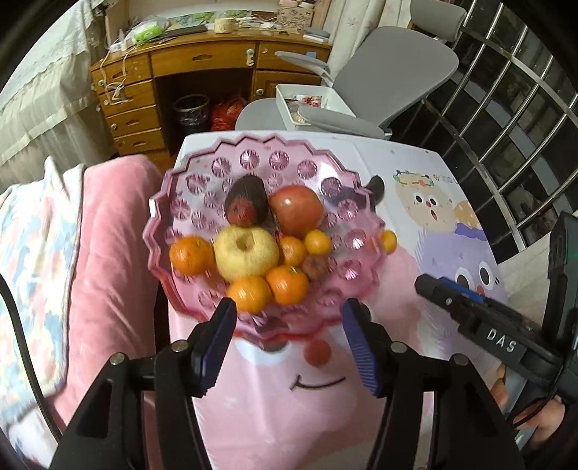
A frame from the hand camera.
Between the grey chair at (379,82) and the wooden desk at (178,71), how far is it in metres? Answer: approximately 0.872 meters
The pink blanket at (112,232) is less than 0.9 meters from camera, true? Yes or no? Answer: yes
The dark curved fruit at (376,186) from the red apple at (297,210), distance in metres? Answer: approximately 0.183 meters
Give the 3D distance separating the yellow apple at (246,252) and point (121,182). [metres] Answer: approximately 0.484 meters
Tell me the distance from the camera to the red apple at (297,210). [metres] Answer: approximately 0.261 meters
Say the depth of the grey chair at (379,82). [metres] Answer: approximately 0.576 meters
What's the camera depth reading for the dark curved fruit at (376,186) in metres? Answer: approximately 0.364 meters
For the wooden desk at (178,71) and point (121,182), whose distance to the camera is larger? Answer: the wooden desk at (178,71)
